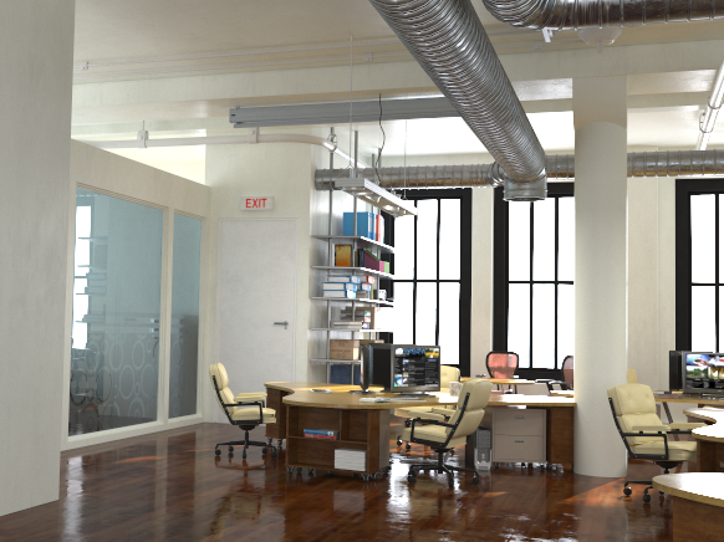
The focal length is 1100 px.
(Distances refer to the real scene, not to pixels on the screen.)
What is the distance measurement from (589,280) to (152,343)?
5.60 m

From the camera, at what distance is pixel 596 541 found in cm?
839

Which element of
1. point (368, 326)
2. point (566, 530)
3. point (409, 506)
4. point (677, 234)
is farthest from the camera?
point (677, 234)

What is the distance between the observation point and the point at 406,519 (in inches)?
348

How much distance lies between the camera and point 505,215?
768 inches

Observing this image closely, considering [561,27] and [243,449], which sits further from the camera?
[243,449]

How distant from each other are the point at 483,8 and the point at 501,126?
3.61 ft

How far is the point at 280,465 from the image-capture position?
459 inches

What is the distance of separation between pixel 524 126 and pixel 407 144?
6916 mm

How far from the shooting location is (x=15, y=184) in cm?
797

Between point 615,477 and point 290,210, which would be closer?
point 615,477

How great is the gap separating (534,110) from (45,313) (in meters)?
8.33

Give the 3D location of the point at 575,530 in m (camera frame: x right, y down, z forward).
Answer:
(1.55, 1.94, 8.81)

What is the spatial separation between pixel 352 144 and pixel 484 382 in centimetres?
811

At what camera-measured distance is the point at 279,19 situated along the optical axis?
10751 millimetres

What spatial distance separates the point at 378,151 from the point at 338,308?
281 cm

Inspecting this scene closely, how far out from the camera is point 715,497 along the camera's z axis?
217 inches

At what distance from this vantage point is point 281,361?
1609cm

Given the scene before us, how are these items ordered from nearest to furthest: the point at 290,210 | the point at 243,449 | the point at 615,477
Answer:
the point at 615,477, the point at 243,449, the point at 290,210

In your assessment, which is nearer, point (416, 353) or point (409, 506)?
point (409, 506)

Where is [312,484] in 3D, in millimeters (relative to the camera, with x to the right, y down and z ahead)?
(-467, 1984, 10428)

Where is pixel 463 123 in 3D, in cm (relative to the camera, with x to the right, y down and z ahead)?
(141, -213, 1648)

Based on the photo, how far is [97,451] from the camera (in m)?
12.0
